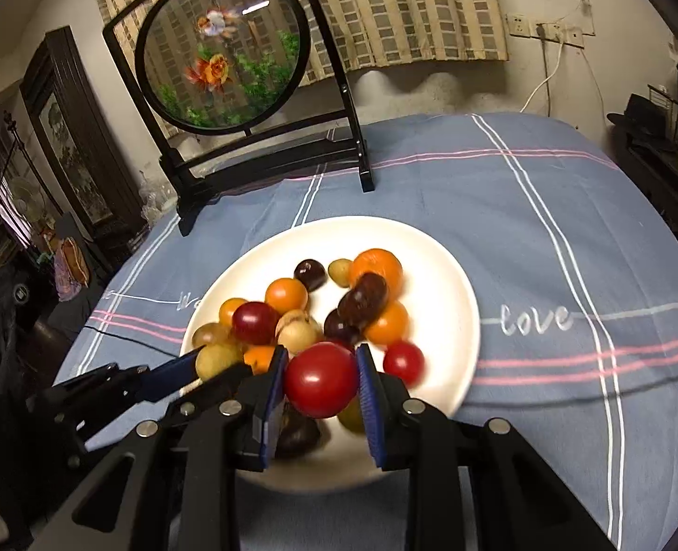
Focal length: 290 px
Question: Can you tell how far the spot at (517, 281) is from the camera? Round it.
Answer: 0.22 m.

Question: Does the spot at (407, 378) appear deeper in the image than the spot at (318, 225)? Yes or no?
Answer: No.

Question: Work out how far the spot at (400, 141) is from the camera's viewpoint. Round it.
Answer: 0.46 m.

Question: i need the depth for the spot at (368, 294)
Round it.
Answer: 0.19 m.

